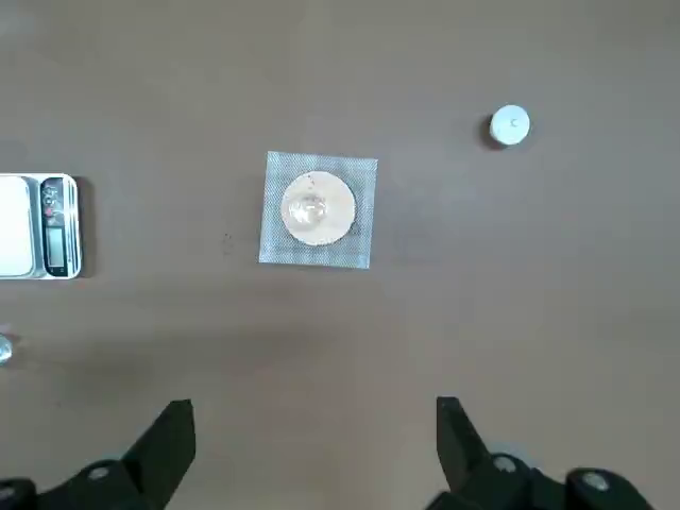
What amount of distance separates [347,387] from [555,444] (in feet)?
1.068

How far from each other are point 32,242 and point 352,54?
1.691 feet

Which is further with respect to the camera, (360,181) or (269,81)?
(269,81)

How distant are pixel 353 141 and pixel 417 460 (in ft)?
1.585

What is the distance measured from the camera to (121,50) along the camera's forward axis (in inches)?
22.72

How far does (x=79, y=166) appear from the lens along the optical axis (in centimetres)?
58.8

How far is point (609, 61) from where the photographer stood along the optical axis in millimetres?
576

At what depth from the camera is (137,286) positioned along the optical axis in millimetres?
601

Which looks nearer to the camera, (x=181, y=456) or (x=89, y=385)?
(x=181, y=456)

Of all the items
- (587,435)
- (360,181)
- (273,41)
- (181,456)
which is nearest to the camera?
(181,456)

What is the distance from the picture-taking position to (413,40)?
22.65 inches

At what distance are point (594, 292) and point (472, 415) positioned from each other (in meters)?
0.256

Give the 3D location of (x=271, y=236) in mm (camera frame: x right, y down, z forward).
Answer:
(-80, -23, 469)

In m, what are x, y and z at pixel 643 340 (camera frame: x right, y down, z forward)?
(0.447, 0.124, 0.604)

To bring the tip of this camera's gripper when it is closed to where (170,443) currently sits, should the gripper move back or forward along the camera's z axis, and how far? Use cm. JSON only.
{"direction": "back", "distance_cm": 3.0}

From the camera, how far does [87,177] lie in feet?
1.934

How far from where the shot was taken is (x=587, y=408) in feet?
2.007

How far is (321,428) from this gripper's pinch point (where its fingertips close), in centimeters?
50.4

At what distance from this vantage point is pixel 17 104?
582 millimetres

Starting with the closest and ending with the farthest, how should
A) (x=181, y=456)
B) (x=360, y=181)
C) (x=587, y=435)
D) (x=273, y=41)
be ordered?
(x=181, y=456)
(x=360, y=181)
(x=273, y=41)
(x=587, y=435)

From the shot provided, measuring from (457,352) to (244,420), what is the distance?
1.092 feet

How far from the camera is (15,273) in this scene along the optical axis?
0.564 m

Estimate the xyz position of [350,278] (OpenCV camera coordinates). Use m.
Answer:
(0.013, 0.032, 0.600)

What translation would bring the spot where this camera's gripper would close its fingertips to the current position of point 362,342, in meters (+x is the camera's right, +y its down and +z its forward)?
(0.040, 0.072, 0.451)

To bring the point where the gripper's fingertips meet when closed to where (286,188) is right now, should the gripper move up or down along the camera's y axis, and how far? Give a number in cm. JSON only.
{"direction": "up", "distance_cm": 13.1}

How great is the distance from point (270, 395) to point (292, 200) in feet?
1.036
